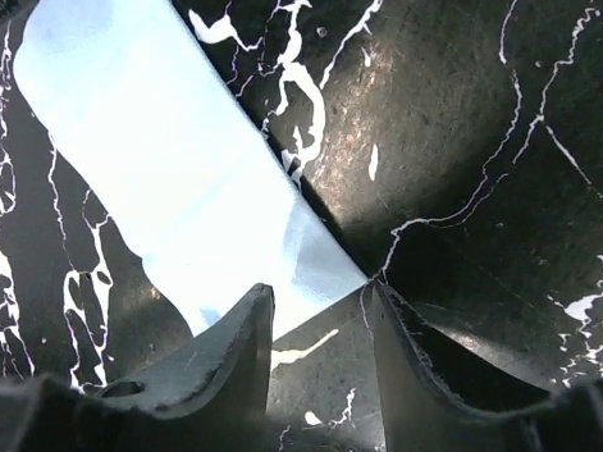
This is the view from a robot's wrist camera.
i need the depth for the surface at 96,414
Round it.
4 centimetres.
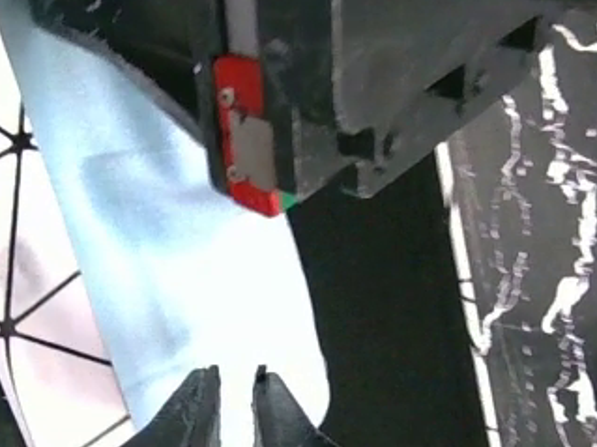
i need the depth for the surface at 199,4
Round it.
8 centimetres.
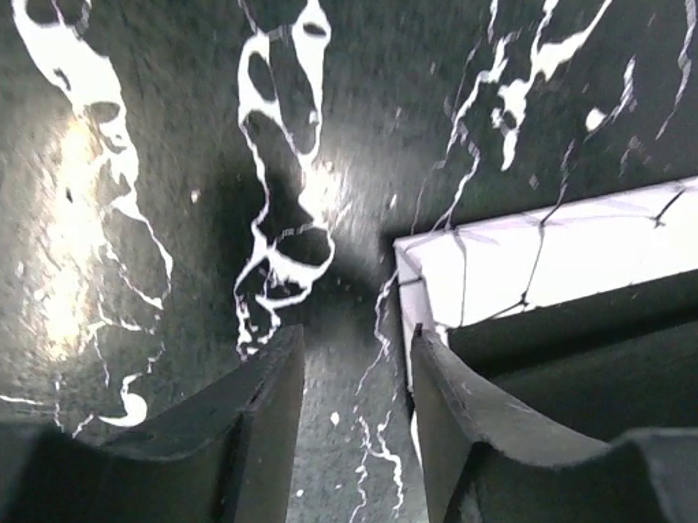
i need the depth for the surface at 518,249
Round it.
15 centimetres.
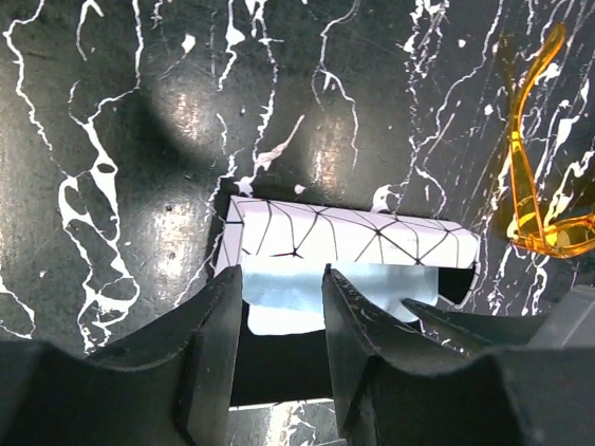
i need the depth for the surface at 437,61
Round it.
23 centimetres.
